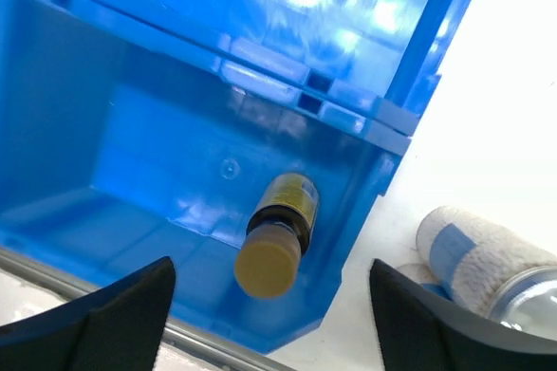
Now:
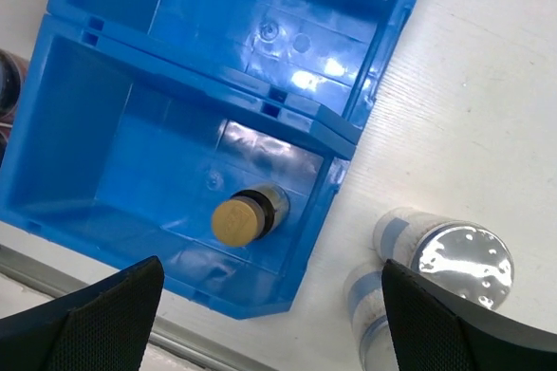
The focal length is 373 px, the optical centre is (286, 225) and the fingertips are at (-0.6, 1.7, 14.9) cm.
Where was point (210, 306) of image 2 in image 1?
[231, 338]
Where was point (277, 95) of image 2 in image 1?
[318, 82]
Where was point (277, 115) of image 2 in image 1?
[318, 110]
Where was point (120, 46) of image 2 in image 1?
[100, 9]
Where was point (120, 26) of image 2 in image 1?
out of view
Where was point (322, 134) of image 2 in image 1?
[375, 134]
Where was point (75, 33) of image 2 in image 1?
out of view
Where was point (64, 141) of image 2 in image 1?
[41, 129]
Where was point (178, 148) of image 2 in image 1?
[185, 127]
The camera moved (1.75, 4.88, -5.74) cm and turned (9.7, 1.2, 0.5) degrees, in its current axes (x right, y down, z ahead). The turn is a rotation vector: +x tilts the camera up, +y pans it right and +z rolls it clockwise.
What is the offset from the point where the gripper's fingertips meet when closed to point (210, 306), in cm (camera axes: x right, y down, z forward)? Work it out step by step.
Same point in image 1: (231, 338)
Lens distortion: small
Without the rotation = (231, 338) rotated by (-9.7, -1.2, -0.5) degrees = (220, 413)
Parallax in y = 413 - 306 = 107 px
Pixels from centre = 413 - 225 = 188 px
Depth = (focal length * move down - pixels from centre * move ahead) / parallax = (373 * 4.88 - 188 * (-5.74)) / 107 = (1820.24 - (-1079.12)) / 107 = 2899.36 / 107 = 27.1 cm
Right of the camera = (x - centre x) * depth / focal length = (210 - 286) * 27.1 / 373 = -5.5 cm
Down from the camera = (y - centre y) * depth / focal length = (306 - 225) * 27.1 / 373 = 5.9 cm
From the fingertips = (right, down, depth) - fingertips = (-5.5, 5.9, 27.1) - (-0.6, 1.7, 14.9) = (-4.9, 4.2, 12.2) cm
Between the fingers? no
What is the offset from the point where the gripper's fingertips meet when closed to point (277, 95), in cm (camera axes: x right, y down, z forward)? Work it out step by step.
Same point in image 1: (318, 82)
Lens distortion: small
Without the rotation = (318, 82) rotated by (-9.7, -1.2, -0.5) degrees = (308, 151)
Parallax in y = 151 - 95 = 56 px
Pixels from centre = 151 - 225 = -74 px
Depth = (focal length * move down - pixels from centre * move ahead) / parallax = (373 * 4.88 - (-74) * (-5.74)) / 56 = (1820.24 - 424.76) / 56 = 1395.48 / 56 = 24.9 cm
Right of the camera = (x - centre x) * depth / focal length = (277 - 286) * 24.9 / 373 = -0.6 cm
Down from the camera = (y - centre y) * depth / focal length = (95 - 225) * 24.9 / 373 = -8.7 cm
From the fingertips = (right, down, depth) - fingertips = (-0.6, -8.7, 24.9) - (-0.6, 1.7, 14.9) = (0.0, -10.4, 10.0) cm
Between the fingers? no
